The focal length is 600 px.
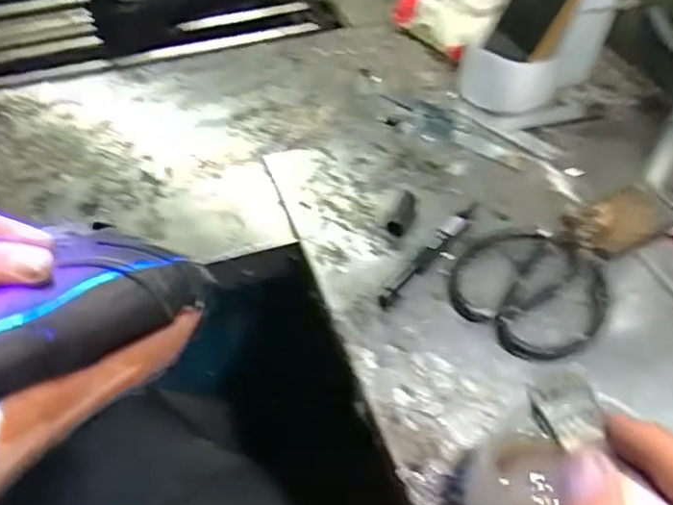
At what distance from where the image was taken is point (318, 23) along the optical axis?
80.1 cm

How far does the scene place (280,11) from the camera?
0.847 metres

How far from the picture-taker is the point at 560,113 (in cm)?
57.5

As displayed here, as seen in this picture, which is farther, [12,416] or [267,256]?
[267,256]

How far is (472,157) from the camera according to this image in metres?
0.543

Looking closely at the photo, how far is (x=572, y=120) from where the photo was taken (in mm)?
570

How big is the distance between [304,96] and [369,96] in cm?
6.7

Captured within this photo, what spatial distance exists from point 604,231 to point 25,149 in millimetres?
515

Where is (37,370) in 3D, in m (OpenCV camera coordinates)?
(-0.095, 0.038, 0.185)

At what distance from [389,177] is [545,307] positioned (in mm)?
166

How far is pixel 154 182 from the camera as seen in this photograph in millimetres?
522

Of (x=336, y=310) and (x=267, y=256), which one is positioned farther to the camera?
(x=267, y=256)

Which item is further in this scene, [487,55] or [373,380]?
[487,55]

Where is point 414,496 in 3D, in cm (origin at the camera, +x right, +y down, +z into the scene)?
(4.5, 14.0, 34.8)

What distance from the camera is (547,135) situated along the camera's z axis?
56.9 centimetres

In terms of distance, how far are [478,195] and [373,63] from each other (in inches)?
9.44

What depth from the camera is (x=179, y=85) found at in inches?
24.32

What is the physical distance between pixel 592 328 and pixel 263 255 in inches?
9.65

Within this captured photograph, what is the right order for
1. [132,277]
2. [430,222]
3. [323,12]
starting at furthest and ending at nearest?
[323,12] → [430,222] → [132,277]

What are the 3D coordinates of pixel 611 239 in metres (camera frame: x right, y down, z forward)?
(0.205, -0.009, 0.464)

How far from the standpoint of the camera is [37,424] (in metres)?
0.196

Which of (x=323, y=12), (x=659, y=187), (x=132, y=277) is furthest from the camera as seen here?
(x=323, y=12)

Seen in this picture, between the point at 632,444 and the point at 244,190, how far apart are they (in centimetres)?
37.2
